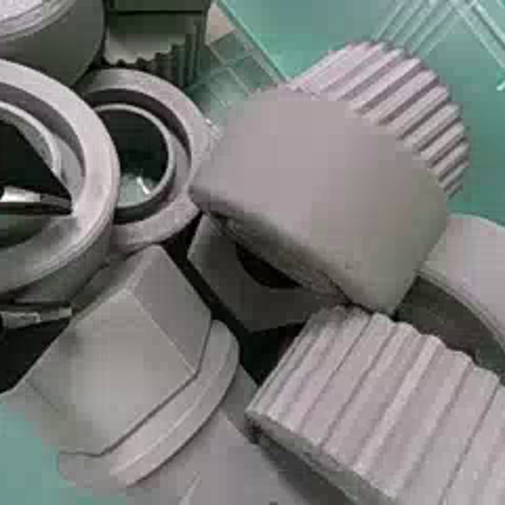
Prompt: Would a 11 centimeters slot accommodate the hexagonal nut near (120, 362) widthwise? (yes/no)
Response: Yes.

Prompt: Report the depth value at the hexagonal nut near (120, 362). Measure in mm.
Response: Roughly 184 millimeters.

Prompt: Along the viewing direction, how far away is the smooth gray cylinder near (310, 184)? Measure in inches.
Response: 5.8 inches from the camera.

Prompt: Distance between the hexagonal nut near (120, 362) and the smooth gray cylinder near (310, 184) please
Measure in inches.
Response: Close to 4.1 inches.

